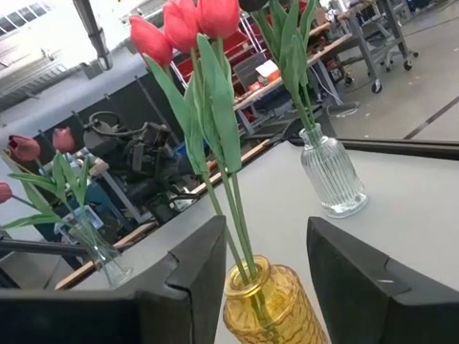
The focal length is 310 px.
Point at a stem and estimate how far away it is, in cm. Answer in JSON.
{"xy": [243, 272], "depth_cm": 25.3}
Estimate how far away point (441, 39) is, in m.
3.99
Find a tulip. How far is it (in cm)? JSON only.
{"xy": [149, 41], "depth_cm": 25.6}
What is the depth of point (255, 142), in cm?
262.2
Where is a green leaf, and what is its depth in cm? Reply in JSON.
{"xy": [220, 87], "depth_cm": 23.2}
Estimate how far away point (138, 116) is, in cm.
453.6
